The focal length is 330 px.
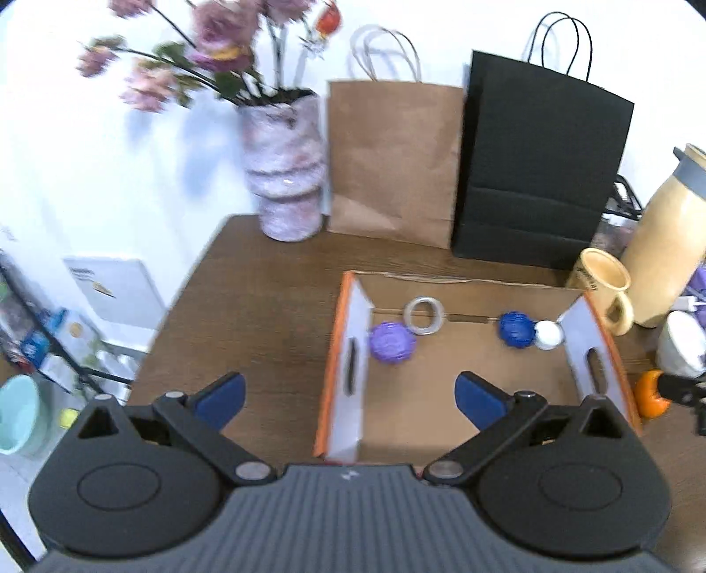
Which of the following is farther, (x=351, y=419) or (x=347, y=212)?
(x=347, y=212)

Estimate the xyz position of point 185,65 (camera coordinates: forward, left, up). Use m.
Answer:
(0.328, 0.227, 0.314)

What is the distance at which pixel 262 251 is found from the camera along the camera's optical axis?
21.35 inches

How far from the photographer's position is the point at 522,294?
0.393 m

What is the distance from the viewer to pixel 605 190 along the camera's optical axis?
0.392 metres

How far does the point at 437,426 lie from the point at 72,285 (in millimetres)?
1314

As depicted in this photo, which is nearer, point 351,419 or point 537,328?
point 351,419

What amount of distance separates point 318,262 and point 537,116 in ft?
1.316

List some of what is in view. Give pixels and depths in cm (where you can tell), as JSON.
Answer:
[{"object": "open cardboard box", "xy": [421, 396], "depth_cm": 35.2}, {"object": "purple cap", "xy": [392, 343], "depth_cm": 38.1}, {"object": "blue cap", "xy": [514, 329], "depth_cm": 38.9}, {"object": "black paper bag", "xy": [538, 176], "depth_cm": 41.0}, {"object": "white tape ring", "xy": [424, 314]}, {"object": "white cap", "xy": [548, 334], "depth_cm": 38.7}]

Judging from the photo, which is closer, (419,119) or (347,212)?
(419,119)

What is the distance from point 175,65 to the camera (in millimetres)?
311

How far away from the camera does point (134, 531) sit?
0.034 meters

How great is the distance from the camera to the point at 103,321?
1063mm

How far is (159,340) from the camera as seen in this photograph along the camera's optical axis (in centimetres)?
40.7

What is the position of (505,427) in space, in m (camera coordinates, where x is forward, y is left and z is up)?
(0.076, -0.041, -0.035)

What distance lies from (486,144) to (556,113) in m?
0.119

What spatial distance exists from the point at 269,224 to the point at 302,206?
6.8 cm

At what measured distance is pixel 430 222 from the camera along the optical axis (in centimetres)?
52.1
